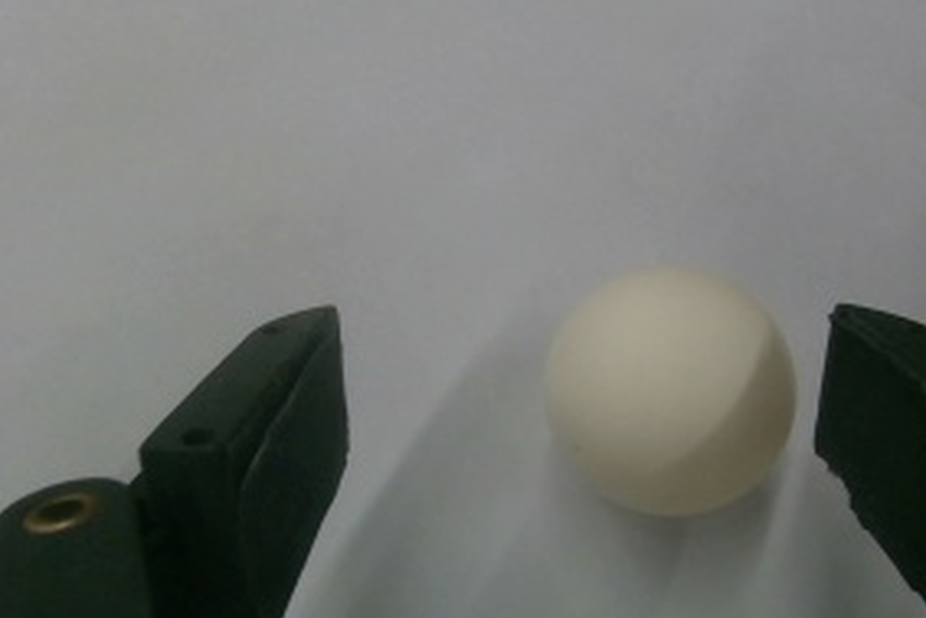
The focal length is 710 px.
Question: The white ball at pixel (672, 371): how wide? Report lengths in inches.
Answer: approximately 1.5 inches

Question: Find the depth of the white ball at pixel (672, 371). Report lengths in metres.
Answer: approximately 0.100 metres

